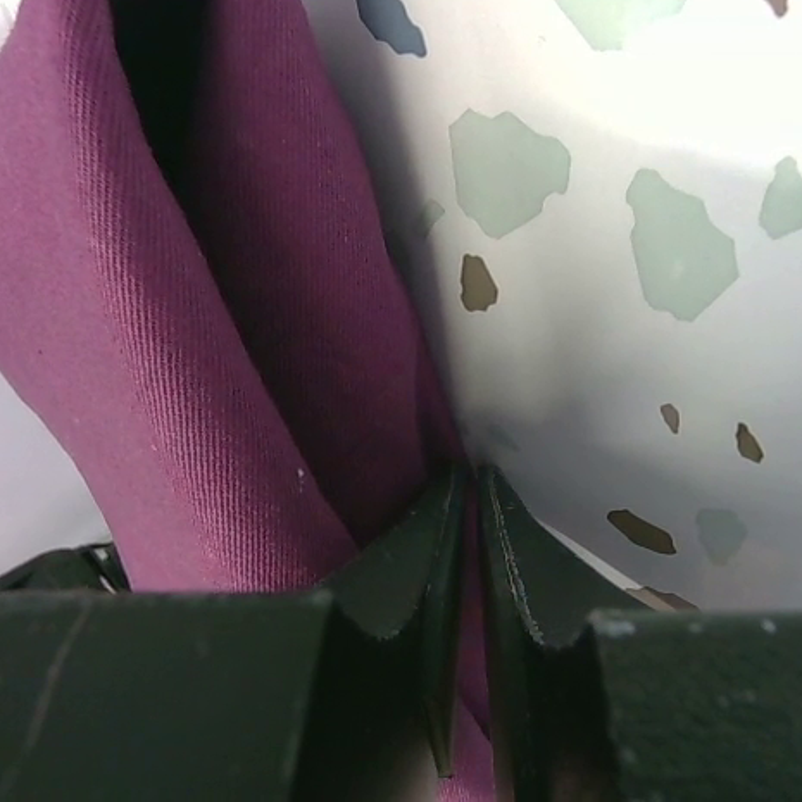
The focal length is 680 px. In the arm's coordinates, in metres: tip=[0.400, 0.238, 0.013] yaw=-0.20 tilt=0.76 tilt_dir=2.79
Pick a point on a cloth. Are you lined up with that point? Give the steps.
Cloth: at (102, 319)
Going straight down, the gripper lands at: (469, 480)
Error right in the image ≈ -0.020 m
Error up in the image ≈ 0.061 m
Image right, in the arm's axes = (cos(yaw), sin(yaw)) = (cos(-0.20), sin(-0.20)) = (0.980, -0.199)
Image up, in the arm's axes = (-sin(yaw), cos(yaw)) = (0.199, 0.980)
Move = error right × image right + error up × image up = -0.020 × (0.980, -0.199) + 0.061 × (0.199, 0.980) = (-0.007, 0.064) m
Goal = tip + move = (0.400, 0.238) + (-0.007, 0.064) = (0.393, 0.302) m
Distance to move = √((-0.007)² + 0.064²) = 0.064 m
Lined up (within 0.02 m)? 0.064 ≥ 0.02, so no
